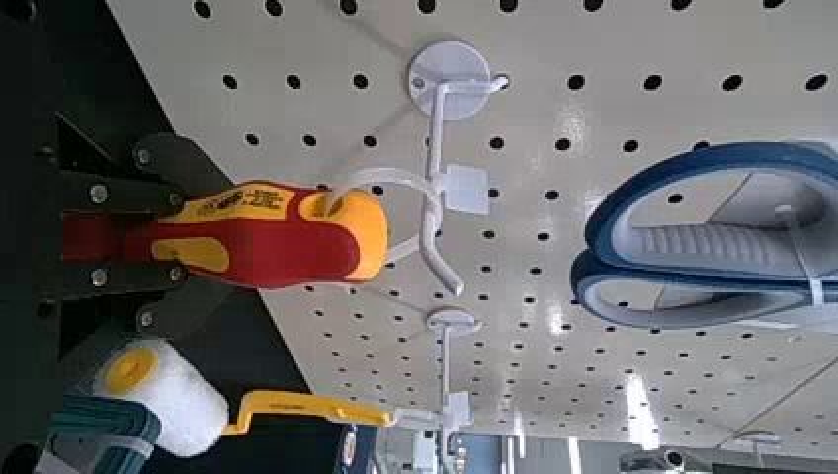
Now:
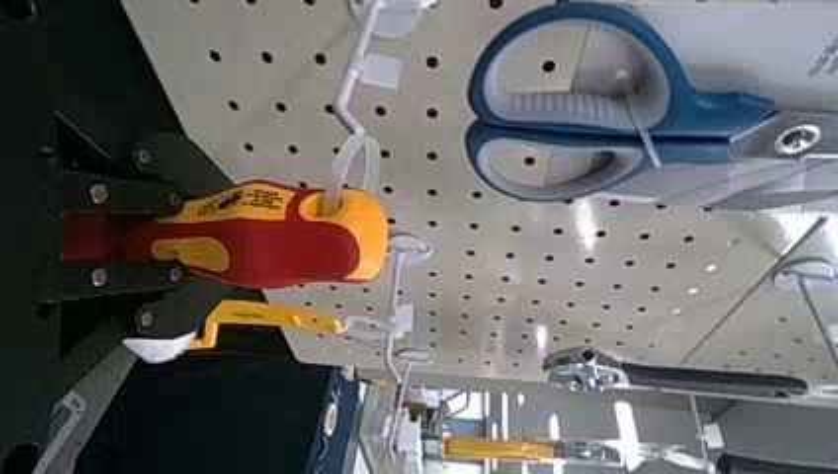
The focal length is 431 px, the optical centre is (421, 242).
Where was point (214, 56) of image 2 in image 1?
[251, 139]
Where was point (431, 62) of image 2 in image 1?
[496, 143]
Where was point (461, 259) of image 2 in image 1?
[511, 330]
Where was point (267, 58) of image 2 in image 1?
[310, 140]
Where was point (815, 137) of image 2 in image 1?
out of view
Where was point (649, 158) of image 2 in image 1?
[810, 299]
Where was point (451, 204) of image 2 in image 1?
[505, 279]
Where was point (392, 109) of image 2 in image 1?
hidden
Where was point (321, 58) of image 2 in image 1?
[370, 140]
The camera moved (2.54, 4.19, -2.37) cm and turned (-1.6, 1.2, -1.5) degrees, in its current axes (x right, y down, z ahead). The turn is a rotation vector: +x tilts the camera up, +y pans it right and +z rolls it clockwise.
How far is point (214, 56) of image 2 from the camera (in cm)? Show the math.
In image 1: (251, 139)
Lens distortion: small
With the camera's turn undone = (251, 139) rotated by (1.6, -1.2, 1.5) degrees = (242, 121)
Parallax in y = 121 - 56 = 65 px
Pixels from centre = 121 - 242 = -121 px
Depth = (focal length * move down - pixels from centre * move ahead) / parallax = (431 * 4.19 - (-121) * (-2.37)) / 65 = (1805.89 - 286.77) / 65 = 1519.12 / 65 = 23.4 cm
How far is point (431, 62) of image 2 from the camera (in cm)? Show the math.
In image 1: (496, 143)
Lens distortion: small
With the camera's turn undone = (496, 143) rotated by (1.6, -1.2, 1.5) degrees = (490, 133)
Parallax in y = 133 - 62 = 71 px
Pixels from centre = 133 - 242 = -109 px
Depth = (focal length * move down - pixels from centre * move ahead) / parallax = (431 * 4.19 - (-109) * (-2.37)) / 71 = (1805.89 - 258.33) / 71 = 1547.56 / 71 = 21.8 cm
